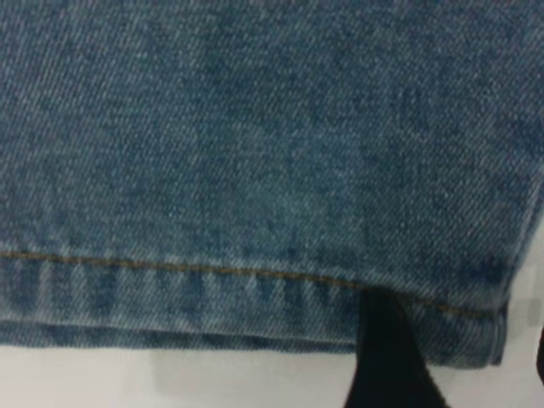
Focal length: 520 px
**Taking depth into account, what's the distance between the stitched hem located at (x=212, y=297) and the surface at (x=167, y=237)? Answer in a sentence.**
From the stitched hem located at (x=212, y=297) to the surface at (x=167, y=237) it is 18 millimeters.

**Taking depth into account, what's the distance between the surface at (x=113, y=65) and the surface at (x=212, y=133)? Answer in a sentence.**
From the surface at (x=113, y=65) to the surface at (x=212, y=133) it is 25 millimeters.

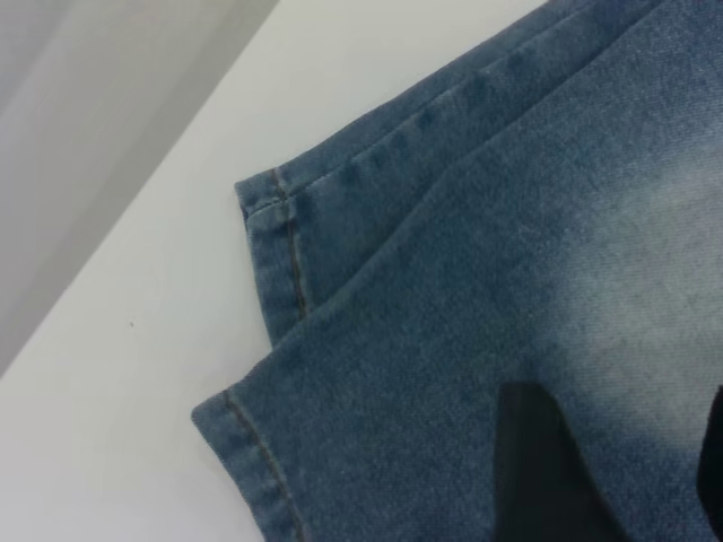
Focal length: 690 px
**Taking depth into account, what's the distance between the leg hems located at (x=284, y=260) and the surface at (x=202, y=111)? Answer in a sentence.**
From the leg hems located at (x=284, y=260) to the surface at (x=202, y=111) it is 79 millimeters.

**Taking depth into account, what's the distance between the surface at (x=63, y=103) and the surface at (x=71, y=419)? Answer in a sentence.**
From the surface at (x=63, y=103) to the surface at (x=71, y=419) it is 139 millimeters.

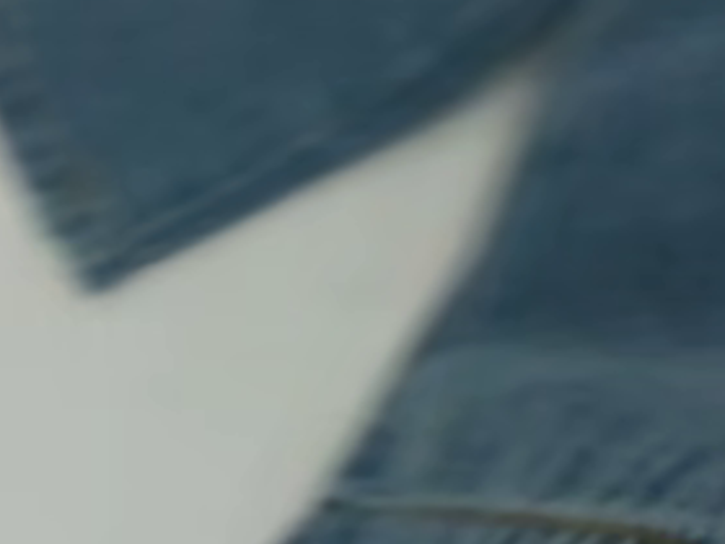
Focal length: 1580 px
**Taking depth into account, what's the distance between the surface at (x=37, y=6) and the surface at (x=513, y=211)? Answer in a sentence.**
From the surface at (x=37, y=6) to the surface at (x=513, y=211) it is 138 millimeters.

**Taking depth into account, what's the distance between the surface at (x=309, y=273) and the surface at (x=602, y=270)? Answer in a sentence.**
From the surface at (x=309, y=273) to the surface at (x=602, y=270) it is 72 millimeters.

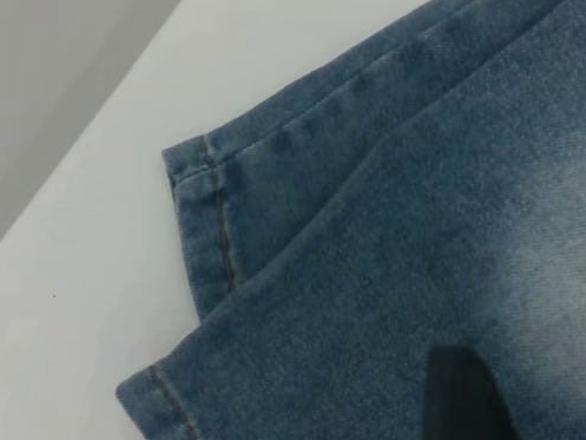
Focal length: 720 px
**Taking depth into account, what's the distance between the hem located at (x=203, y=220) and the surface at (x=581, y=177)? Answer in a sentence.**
From the hem located at (x=203, y=220) to the surface at (x=581, y=177) it is 128 millimeters.

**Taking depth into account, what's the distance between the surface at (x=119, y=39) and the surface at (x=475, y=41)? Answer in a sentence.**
From the surface at (x=119, y=39) to the surface at (x=475, y=41) it is 143 millimeters.

